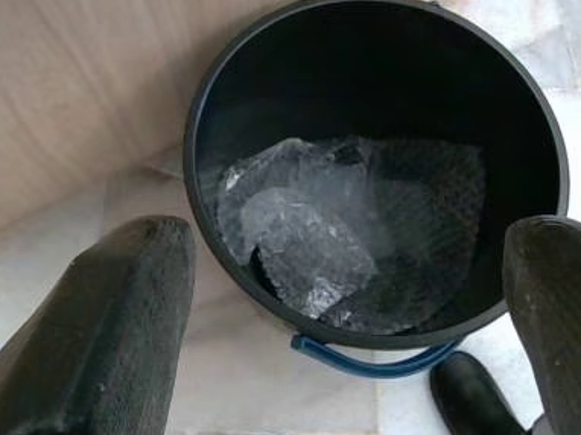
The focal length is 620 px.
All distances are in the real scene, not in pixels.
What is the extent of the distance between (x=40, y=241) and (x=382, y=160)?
1.301 feet

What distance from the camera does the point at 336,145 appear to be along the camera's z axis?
2.162 ft

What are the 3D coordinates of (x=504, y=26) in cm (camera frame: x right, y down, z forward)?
(29.4, -26.4, 82.1)

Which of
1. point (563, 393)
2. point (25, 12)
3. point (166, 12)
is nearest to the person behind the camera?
point (563, 393)

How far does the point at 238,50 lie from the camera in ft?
1.50

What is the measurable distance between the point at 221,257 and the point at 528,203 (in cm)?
25.6

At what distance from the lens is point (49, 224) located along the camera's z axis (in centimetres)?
70.3

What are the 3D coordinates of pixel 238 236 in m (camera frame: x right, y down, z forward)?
(-0.048, 0.016, 0.555)

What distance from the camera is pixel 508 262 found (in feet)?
0.33

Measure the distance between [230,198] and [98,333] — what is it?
50.4 cm

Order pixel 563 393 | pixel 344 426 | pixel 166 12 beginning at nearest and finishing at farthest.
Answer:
pixel 563 393, pixel 166 12, pixel 344 426

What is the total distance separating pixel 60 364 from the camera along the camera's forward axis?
6.1 centimetres

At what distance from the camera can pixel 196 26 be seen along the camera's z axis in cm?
48.6

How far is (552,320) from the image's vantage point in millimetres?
83

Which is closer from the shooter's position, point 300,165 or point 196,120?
point 196,120

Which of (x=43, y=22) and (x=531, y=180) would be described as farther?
(x=531, y=180)

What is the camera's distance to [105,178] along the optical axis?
2.144 ft

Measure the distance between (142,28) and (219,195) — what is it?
16.6cm

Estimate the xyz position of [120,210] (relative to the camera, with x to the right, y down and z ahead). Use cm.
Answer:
(-19.8, -0.9, 71.2)

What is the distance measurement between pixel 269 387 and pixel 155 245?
0.60 m

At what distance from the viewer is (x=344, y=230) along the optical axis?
2.025 feet

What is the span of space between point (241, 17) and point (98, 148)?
187mm

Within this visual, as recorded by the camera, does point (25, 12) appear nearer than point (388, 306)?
Yes
